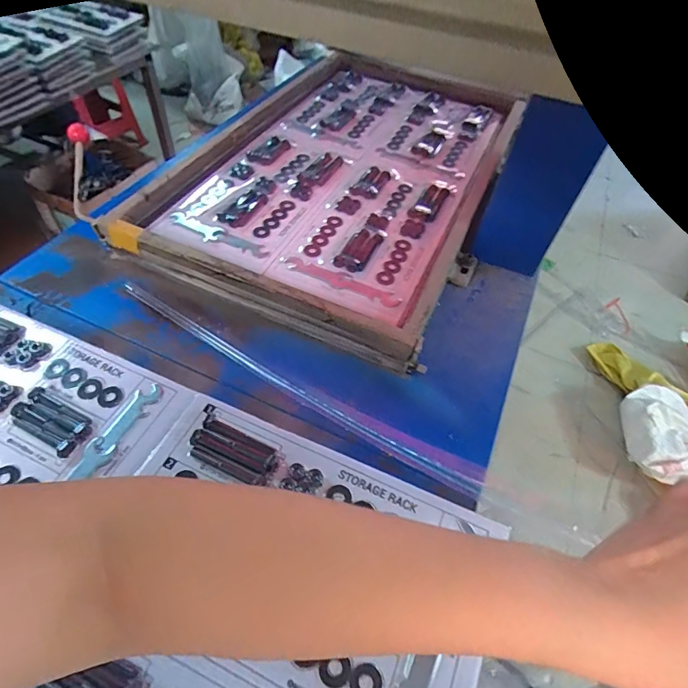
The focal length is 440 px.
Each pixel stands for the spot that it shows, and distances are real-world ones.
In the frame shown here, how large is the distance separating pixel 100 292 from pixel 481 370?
0.514 m

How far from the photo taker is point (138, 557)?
0.186 meters

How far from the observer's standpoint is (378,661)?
335 mm

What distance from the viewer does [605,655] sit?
0.185 metres

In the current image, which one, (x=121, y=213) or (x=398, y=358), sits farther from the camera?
(x=121, y=213)

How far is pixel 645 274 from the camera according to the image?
216.9 cm

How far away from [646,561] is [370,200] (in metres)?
0.601

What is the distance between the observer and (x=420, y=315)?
0.523 m

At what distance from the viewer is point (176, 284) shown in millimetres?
622

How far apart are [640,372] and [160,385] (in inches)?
67.22

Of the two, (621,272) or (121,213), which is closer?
(121,213)

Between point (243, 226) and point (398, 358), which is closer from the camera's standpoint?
point (398, 358)

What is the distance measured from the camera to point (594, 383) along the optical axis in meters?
1.656

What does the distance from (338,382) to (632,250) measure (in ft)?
7.627

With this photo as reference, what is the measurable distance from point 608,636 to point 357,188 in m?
0.649

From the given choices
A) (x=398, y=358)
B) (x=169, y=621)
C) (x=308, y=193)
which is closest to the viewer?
(x=169, y=621)

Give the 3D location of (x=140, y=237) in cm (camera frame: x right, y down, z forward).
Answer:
(-27.5, -14.5, 59.1)

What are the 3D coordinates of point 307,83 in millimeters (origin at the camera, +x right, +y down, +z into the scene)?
(-76, -534, 896)

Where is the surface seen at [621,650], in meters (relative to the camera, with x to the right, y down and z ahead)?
(0.117, 0.129, 0.185)

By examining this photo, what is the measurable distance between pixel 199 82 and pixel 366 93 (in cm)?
183.9

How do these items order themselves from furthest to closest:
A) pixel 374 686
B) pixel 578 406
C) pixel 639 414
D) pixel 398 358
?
pixel 578 406 → pixel 639 414 → pixel 398 358 → pixel 374 686

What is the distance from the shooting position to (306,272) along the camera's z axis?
597 mm

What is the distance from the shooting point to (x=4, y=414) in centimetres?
43.7
